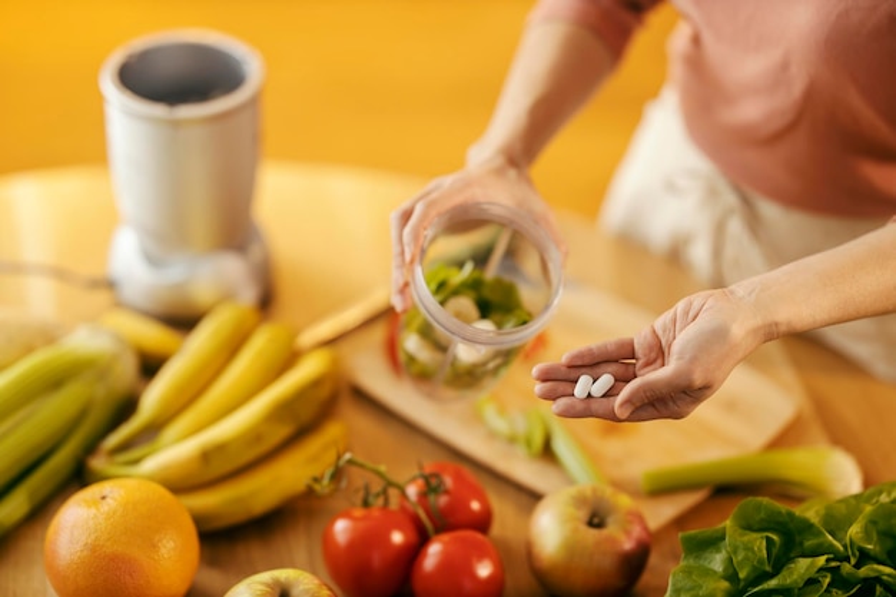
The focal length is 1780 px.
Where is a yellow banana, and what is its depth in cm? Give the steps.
Location: (239, 428)
Endpoints: (90, 477), (337, 377)
Size in pixels = √((337 - 90)² + (477 - 377)²) = 266 px
True size ≈ 17.5 cm
Distance from the camera = focal length × true size / size in pixels = 1780 × 17.5 / 266 = 117.1 cm
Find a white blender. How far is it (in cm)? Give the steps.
Location: (185, 172)
Endpoints: (179, 32), (188, 321)
Size in pixels = √((188 - 179)² + (321 - 32)²) = 289 px
True size ≈ 20.6 cm
Distance from the camera = focal length × true size / size in pixels = 1780 × 20.6 / 289 = 126.9 cm
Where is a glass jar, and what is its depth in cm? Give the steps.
Location: (477, 298)
Endpoints: (430, 395), (520, 211)
Size in pixels = √((520 - 430)² + (395 - 211)²) = 205 px
True size ≈ 13.4 cm
Distance from the camera = focal length × true size / size in pixels = 1780 × 13.4 / 205 = 116.4 cm
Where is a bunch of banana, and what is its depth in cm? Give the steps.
Location: (229, 420)
Endpoints: (89, 480), (338, 368)
Size in pixels = √((338 - 89)² + (480 - 368)²) = 273 px
True size ≈ 18.3 cm
Distance from the camera = focal length × true size / size in pixels = 1780 × 18.3 / 273 = 119.3 cm
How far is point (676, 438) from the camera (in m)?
1.250
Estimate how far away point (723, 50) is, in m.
1.222
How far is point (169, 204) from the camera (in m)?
1.246
